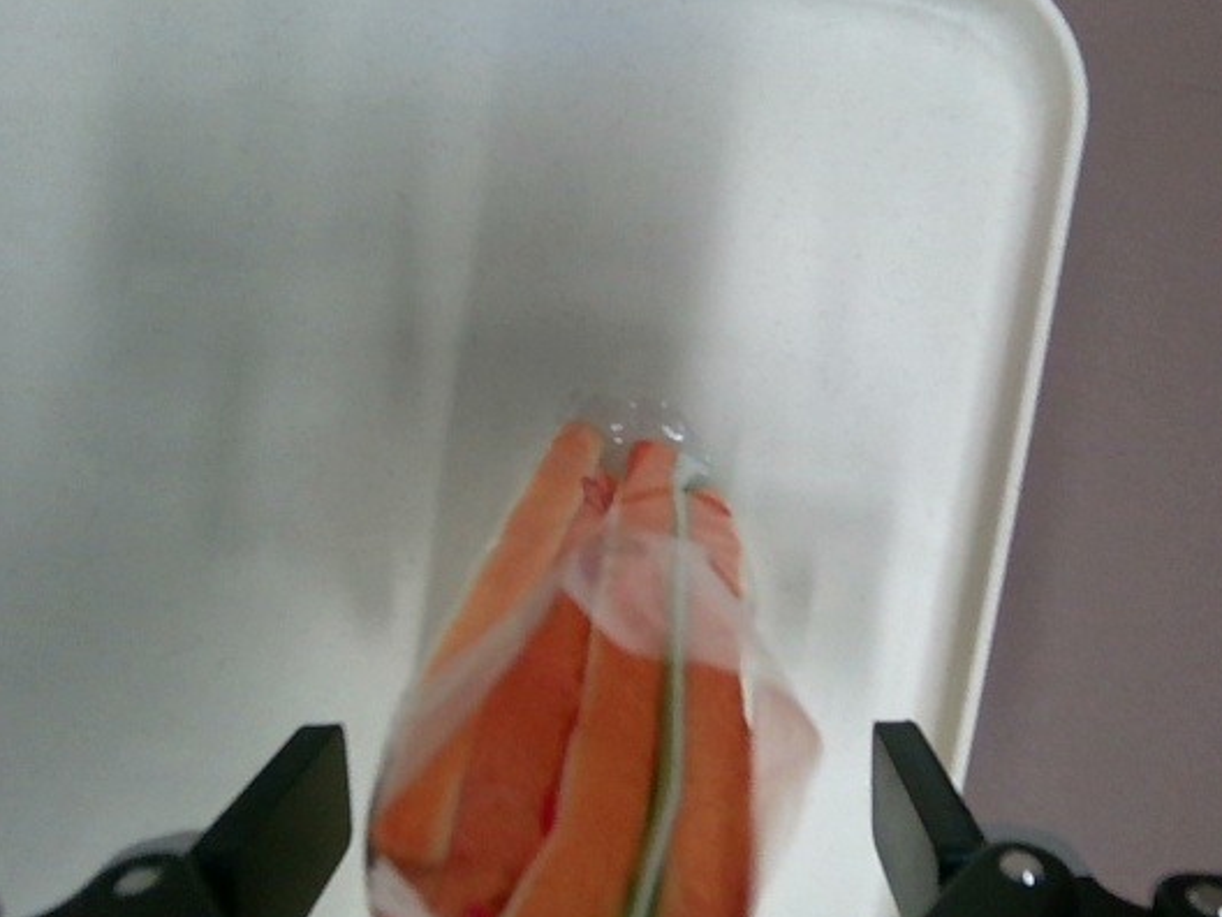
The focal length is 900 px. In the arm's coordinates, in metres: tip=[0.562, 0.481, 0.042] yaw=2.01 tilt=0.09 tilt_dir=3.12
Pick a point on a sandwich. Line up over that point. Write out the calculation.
Sandwich: pixel (598, 746)
Where the gripper would land: (618, 731)
Gap right in the image ≈ -0.001 m
Gap up in the image ≈ 0.012 m
Image right, in the arm's axes = (cos(yaw), sin(yaw)) = (cos(2.01), sin(2.01)) = (-0.425, 0.905)
Image up, in the arm's axes = (-sin(yaw), cos(yaw)) = (-0.905, -0.425)
Move = gap right * image right + gap up * image up = -0.001 * (-0.425, 0.905) + 0.012 * (-0.905, -0.425) = (-0.010, -0.006) m
Target = tip + move = (0.562, 0.481) + (-0.010, -0.006) = (0.552, 0.475) m
Distance to move = sqrt((-0.010)^2 + (-0.006)^2) = 0.012 m
Lined up to begin with (within 0.02 m)? 0.012 < 0.02, so yes
